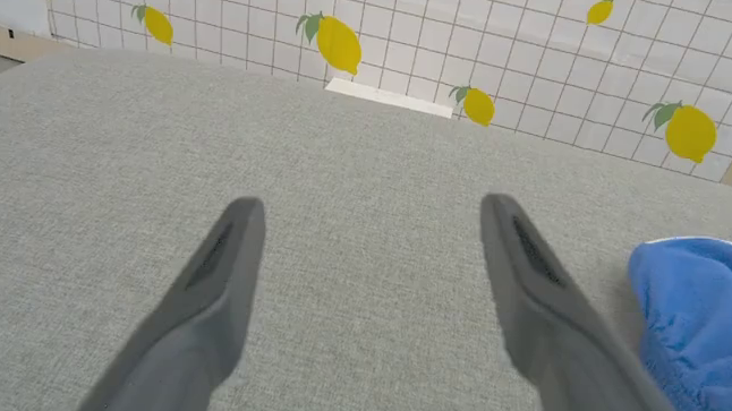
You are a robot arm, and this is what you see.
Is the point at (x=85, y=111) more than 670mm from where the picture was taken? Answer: no
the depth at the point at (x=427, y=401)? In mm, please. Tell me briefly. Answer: Measured from the camera, the point at (x=427, y=401) is 222mm away.
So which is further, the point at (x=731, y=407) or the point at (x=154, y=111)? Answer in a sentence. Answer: Comparing the point at (x=731, y=407) with the point at (x=154, y=111), the object at greater depth is the point at (x=154, y=111).
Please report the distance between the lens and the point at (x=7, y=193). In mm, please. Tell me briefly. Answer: The depth of the point at (x=7, y=193) is 286mm.
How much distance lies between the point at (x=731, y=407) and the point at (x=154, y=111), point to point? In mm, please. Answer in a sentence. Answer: Between the point at (x=731, y=407) and the point at (x=154, y=111), the distance is 355mm.
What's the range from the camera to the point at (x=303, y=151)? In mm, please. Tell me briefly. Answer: Measured from the camera, the point at (x=303, y=151) is 354mm away.
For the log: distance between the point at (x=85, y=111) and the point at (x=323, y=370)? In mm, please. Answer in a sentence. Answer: The distance from the point at (x=85, y=111) to the point at (x=323, y=370) is 256mm.
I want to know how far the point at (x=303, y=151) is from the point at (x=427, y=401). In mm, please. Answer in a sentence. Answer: The distance of the point at (x=303, y=151) from the point at (x=427, y=401) is about 185mm.
